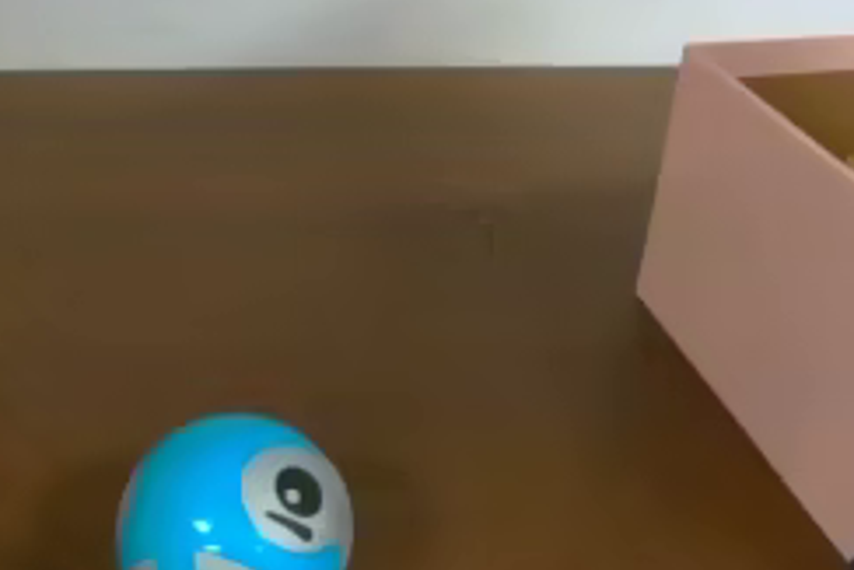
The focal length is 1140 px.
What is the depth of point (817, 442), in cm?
32.9
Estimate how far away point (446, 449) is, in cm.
36.0
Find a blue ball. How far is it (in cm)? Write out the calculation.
Pixel: (239, 501)
Edge pixels: (120, 533), (351, 533)
Size in pixels = 351 - 120 = 231 px
True size ~ 5.5 cm
Depth = focal length * true size / size in pixels = 1140 * 5.5 / 231 = 27.1 cm
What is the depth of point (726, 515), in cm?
33.5
